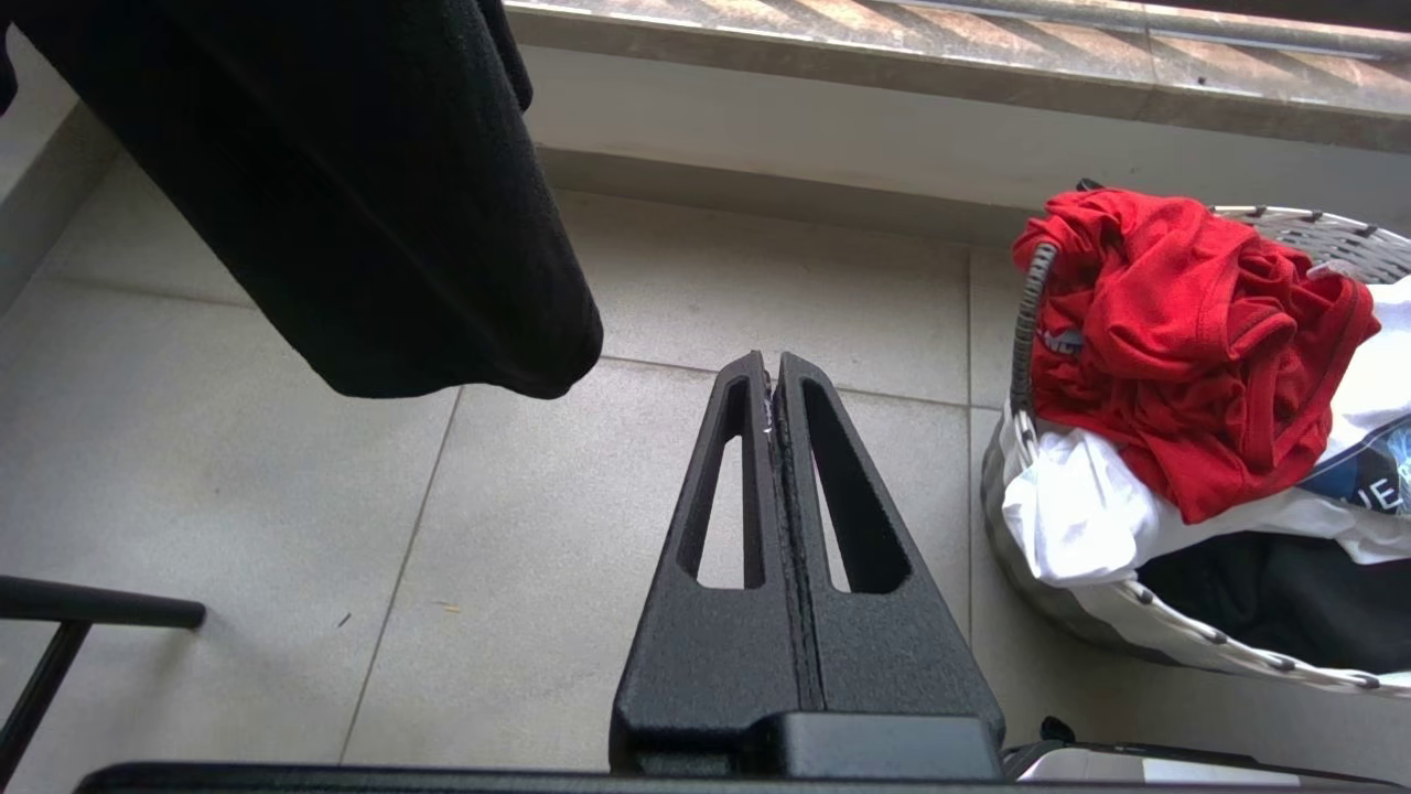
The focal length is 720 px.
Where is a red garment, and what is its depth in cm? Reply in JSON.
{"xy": [1203, 371], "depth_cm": 41.7}
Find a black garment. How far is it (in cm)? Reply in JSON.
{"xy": [1275, 588], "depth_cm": 46.7}
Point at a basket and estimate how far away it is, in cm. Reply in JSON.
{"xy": [1183, 637], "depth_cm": 44.7}
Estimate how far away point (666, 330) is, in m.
0.883
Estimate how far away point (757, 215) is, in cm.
95.1
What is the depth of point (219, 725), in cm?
69.4
